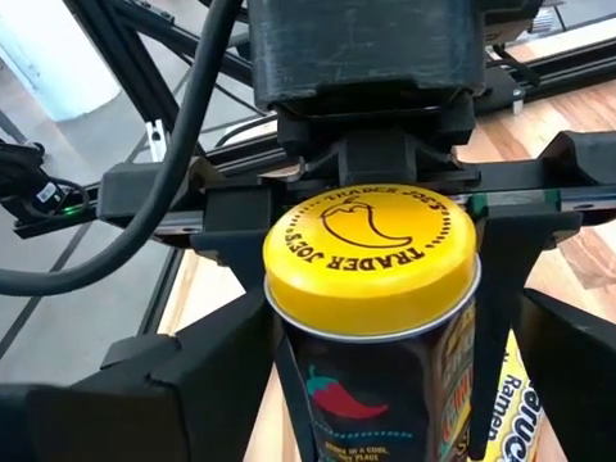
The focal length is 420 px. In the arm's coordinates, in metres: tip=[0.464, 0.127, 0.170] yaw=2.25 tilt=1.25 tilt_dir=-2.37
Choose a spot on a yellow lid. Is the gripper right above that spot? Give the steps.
Yellow lid: at (370, 241)
Going straight down, the gripper lands at: (399, 303)
Gap right in the image ≈ -0.001 m
Gap up in the image ≈ -0.006 m, after correcting for the viewing angle (in raw pixels, the point is above the landing spot)
Image right, in the arm's axes = (cos(yaw), sin(yaw)) = (cos(2.25), sin(2.25)) = (-0.628, 0.778)
Image up, in the arm's axes = (-sin(yaw), cos(yaw)) = (-0.778, -0.628)
Move = gap right · image right + gap up · image up = -0.001 · (-0.628, 0.778) + (-0.006) · (-0.778, -0.628) = (0.005, 0.003) m
Goal = tip + move = (0.464, 0.127) + (0.005, 0.003) = (0.469, 0.130) m
Length of the move = √(0.005² + 0.003²) = 0.006 m
Lined up (within 0.02 m)? 0.006 < 0.02, so yes
